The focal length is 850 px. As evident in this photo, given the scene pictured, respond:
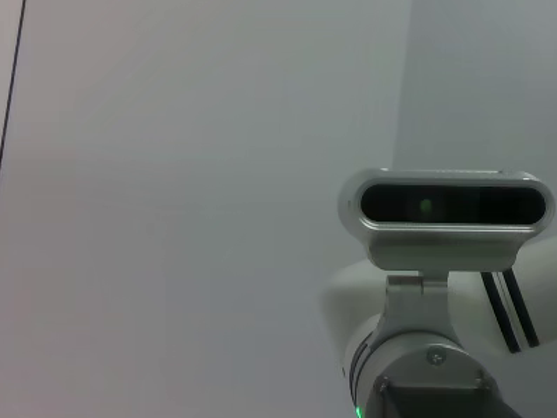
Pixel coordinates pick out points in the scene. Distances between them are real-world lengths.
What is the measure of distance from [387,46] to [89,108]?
305 mm

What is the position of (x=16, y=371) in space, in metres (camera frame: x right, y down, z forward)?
(-0.251, 0.156, 0.846)

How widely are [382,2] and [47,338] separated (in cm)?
47.0

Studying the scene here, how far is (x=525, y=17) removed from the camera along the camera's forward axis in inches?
58.34

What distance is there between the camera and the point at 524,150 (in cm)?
145.2

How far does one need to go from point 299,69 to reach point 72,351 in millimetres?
355

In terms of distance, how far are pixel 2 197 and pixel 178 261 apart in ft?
0.59

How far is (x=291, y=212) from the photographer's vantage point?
2.780 feet

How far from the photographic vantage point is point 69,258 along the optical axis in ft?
2.80

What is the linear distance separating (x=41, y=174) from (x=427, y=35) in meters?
0.86

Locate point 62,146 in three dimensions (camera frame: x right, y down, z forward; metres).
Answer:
(-0.212, -0.062, 0.863)

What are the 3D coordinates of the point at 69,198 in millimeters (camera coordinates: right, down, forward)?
(-204, -10, 858)

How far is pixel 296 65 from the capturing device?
861 millimetres

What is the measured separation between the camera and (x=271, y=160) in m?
0.85

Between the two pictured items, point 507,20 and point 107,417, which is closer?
point 107,417

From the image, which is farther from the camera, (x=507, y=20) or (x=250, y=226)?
(x=507, y=20)

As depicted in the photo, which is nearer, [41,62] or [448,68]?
[41,62]

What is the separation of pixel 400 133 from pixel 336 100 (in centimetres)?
64.8

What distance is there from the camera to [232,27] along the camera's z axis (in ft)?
2.85

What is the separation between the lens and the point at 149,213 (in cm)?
85.4

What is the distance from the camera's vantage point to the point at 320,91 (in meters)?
0.86
